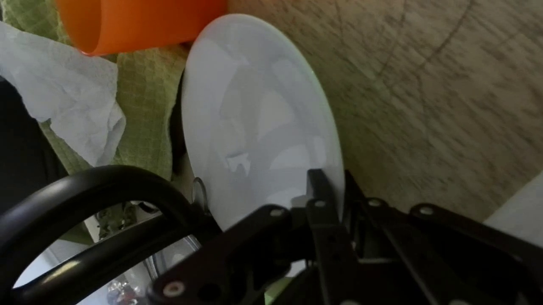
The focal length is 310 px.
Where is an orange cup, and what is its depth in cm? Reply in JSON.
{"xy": [110, 26], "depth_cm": 15.2}
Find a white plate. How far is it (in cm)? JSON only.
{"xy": [259, 125], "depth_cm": 22.4}
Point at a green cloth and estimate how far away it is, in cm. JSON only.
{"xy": [151, 67], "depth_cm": 24.6}
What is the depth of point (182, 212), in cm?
24.1
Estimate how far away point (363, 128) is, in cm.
16.4
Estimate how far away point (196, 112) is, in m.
0.260
